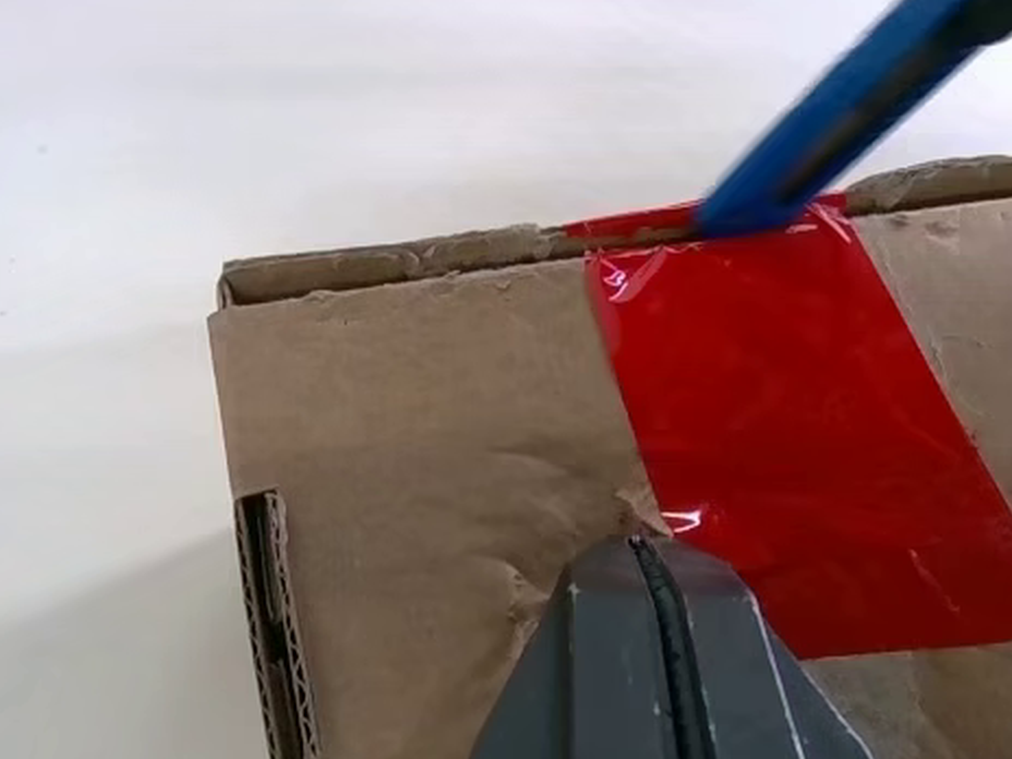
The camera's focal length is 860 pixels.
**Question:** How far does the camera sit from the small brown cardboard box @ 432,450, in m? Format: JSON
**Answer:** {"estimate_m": 0.109}

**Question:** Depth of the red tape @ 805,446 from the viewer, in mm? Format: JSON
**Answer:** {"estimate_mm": 117}

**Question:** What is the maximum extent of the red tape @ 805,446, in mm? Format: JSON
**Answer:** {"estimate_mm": 66}

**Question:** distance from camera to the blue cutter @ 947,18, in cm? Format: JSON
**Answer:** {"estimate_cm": 10.4}

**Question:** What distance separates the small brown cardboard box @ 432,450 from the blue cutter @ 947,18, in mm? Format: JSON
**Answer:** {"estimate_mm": 83}

